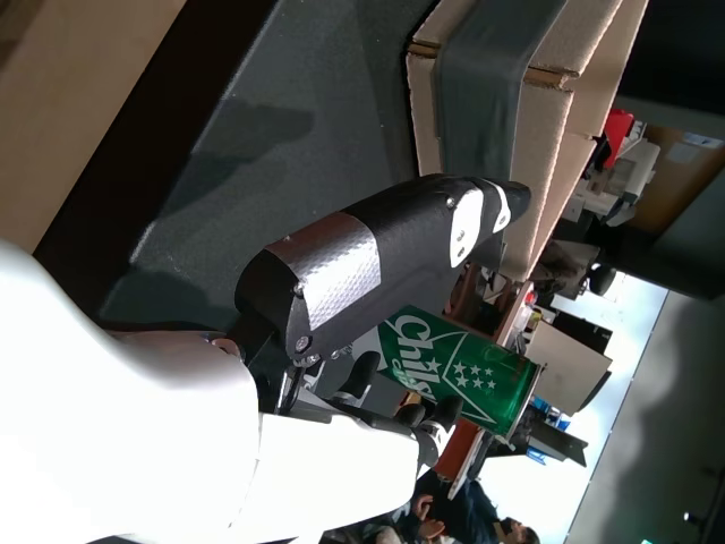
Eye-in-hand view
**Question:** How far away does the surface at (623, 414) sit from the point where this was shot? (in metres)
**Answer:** I'd say 4.73 metres.

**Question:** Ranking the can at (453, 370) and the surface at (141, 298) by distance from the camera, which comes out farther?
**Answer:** The can at (453, 370).

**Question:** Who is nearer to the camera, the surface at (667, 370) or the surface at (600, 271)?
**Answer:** Closer: the surface at (600, 271)

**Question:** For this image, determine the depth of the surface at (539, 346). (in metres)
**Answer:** I'd estimate 1.95 metres.

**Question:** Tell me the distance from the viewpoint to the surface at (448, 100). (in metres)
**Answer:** The depth is 0.25 metres.

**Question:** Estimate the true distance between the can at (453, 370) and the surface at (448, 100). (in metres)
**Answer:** Just about 0.16 metres.

